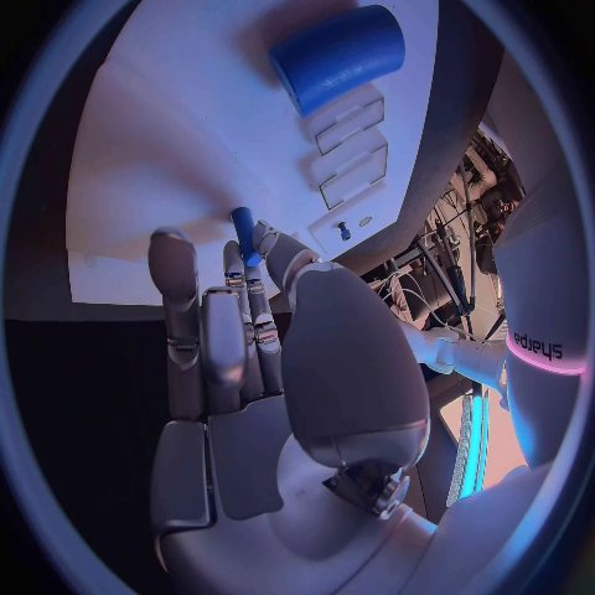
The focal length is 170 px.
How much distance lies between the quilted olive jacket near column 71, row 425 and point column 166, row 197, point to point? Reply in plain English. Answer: This photo doesn't show any quilted olive jacket.
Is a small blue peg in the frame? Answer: yes
